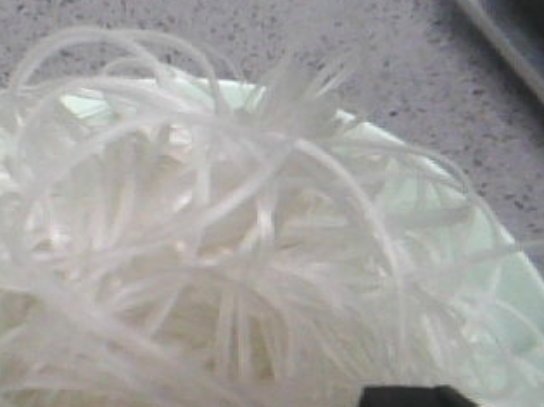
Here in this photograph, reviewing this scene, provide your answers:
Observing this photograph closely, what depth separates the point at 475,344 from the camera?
19.8cm

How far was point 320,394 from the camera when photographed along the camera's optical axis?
0.143 m

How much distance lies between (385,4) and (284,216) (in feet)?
0.449

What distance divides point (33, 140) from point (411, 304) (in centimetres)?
7.8

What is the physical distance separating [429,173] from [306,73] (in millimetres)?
62

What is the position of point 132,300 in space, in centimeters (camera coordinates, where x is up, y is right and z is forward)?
(-1.6, -2.3, 13.6)

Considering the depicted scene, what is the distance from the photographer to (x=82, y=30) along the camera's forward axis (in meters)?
0.255

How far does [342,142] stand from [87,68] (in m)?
0.094

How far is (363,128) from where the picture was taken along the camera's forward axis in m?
0.217

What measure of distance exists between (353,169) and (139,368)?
0.264 feet

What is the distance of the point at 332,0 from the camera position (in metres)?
0.268

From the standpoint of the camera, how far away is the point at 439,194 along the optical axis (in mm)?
207

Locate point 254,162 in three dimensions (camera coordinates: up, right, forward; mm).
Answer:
(7, -3, 149)

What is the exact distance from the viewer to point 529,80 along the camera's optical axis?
9.19 inches

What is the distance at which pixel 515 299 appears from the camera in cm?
19.7

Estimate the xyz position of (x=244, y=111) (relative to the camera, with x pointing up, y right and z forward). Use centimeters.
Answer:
(1.8, -0.6, 16.8)

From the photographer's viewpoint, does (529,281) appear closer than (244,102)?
Yes

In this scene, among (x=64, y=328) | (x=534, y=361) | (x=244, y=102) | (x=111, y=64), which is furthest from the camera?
(x=111, y=64)

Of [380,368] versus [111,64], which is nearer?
[380,368]

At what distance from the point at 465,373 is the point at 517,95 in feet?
0.305

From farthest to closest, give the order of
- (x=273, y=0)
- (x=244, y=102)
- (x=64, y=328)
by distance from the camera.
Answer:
1. (x=273, y=0)
2. (x=244, y=102)
3. (x=64, y=328)

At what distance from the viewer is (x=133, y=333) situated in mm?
135

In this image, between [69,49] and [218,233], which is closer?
[218,233]
